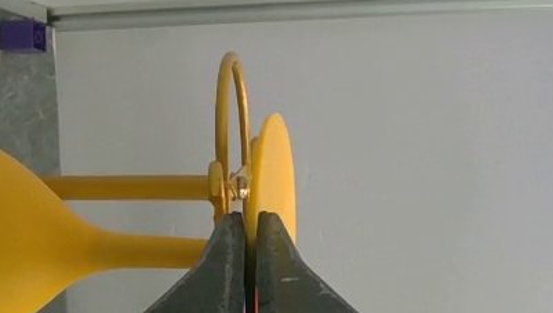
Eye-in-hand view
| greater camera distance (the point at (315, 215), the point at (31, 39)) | The point at (315, 215). |
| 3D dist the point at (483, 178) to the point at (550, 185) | 8 cm. |
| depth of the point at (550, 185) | 77 cm. |
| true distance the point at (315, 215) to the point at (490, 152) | 24 cm. |
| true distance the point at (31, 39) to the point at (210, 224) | 33 cm. |
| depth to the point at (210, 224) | 82 cm. |
